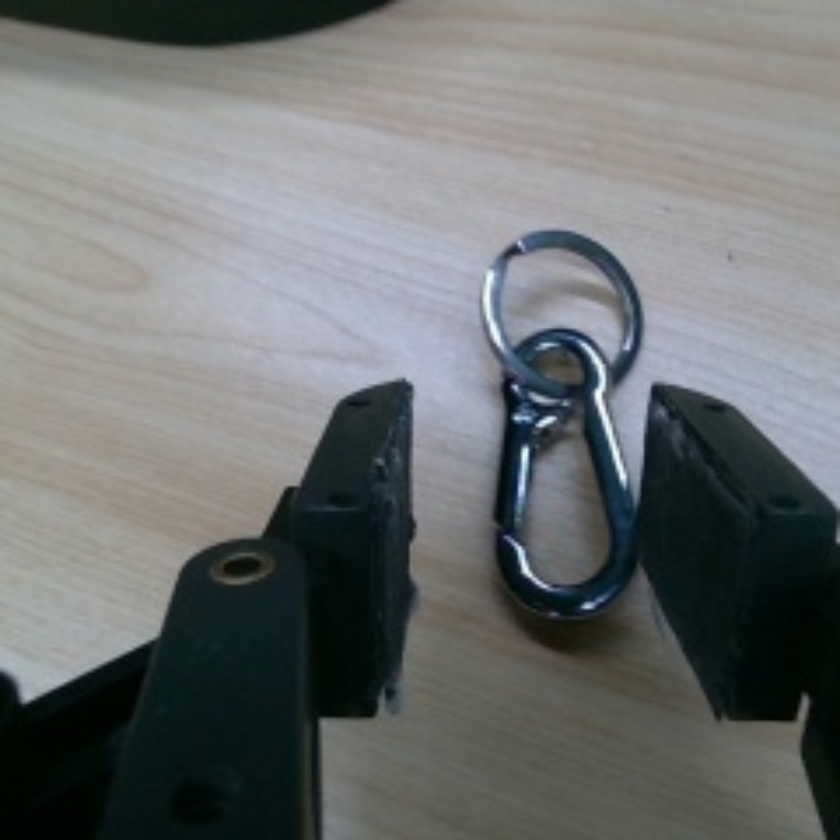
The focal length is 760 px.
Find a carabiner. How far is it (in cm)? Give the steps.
Position in the image: (533, 411)
Opposite edges: (567, 330), (567, 617)
Size in the image = 617 - 330 = 287 px
Real size ≈ 4.9 cm
Distance from the camera = focal length * real size / size in the image = 760 * 4.9 / 287 = 13.0 cm
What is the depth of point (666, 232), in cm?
14.5
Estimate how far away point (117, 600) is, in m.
0.12
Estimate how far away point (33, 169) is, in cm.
15.9
